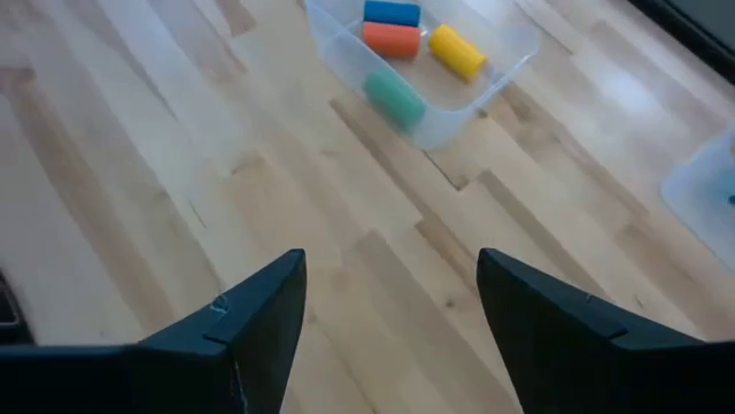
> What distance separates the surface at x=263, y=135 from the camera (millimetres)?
372 millimetres.
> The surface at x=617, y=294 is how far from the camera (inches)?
13.7 inches.
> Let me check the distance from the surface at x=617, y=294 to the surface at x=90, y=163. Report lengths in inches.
20.1 inches.
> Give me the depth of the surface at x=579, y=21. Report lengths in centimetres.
46.1 centimetres.
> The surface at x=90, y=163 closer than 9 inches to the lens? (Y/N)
N.
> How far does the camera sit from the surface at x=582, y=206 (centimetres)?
37.7 centimetres.
